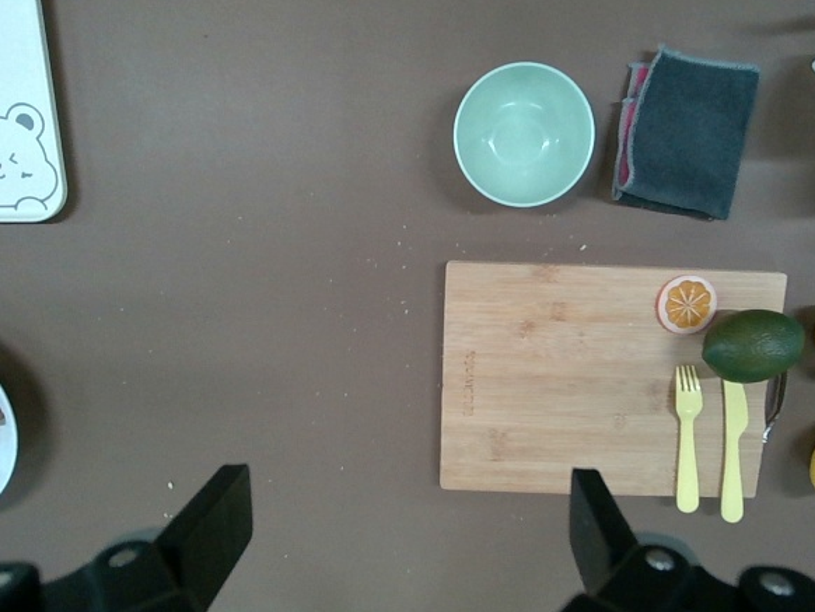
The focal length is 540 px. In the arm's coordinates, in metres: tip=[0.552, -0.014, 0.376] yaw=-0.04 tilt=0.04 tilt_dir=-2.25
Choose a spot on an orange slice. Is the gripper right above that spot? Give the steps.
Orange slice: at (686, 301)
Going straight down, the gripper lands at: (446, 288)
Error right in the image ≈ 0.230 m
Error up in the image ≈ -0.015 m
Image right, in the arm's axes = (cos(yaw), sin(yaw)) = (cos(-0.04), sin(-0.04)) = (0.999, -0.040)
Image up, in the arm's axes = (-sin(yaw), cos(yaw)) = (0.040, 0.999)
Move = error right · image right + error up · image up = 0.230 · (0.999, -0.040) + (-0.015) · (0.040, 0.999) = (0.229, -0.024) m
Target = tip + move = (0.552, -0.014) + (0.229, -0.024) = (0.781, -0.038) m
Length of the move = √(0.229² + (-0.024)²) = 0.230 m
Lined up (within 0.02 m)? 0.230 ≥ 0.02, so no
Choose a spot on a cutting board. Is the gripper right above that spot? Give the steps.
Cutting board: at (562, 359)
Going straight down, the gripper lands at: (446, 288)
Error right in the image ≈ 0.113 m
Error up in the image ≈ -0.072 m
Image right, in the arm's axes = (cos(yaw), sin(yaw)) = (cos(-0.04), sin(-0.04)) = (0.999, -0.040)
Image up, in the arm's axes = (-sin(yaw), cos(yaw)) = (0.040, 0.999)
Move = error right · image right + error up · image up = 0.113 · (0.999, -0.040) + (-0.072) · (0.040, 0.999) = (0.110, -0.076) m
Target = tip + move = (0.552, -0.014) + (0.110, -0.076) = (0.662, -0.090) m
Length of the move = √(0.110² + (-0.076)²) = 0.134 m
Lined up (within 0.02 m)? 0.134 ≥ 0.02, so no
